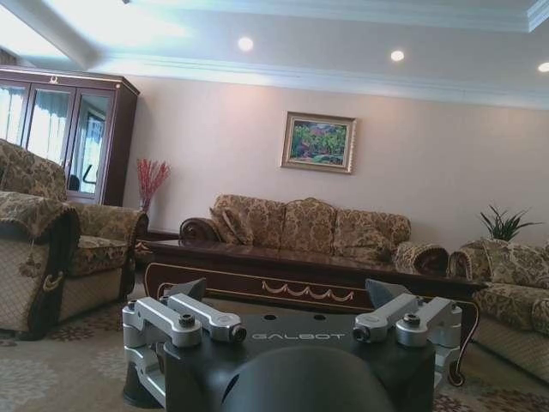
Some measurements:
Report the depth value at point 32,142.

3.65 m

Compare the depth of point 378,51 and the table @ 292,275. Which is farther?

Point 378,51

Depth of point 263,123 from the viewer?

3.91 m

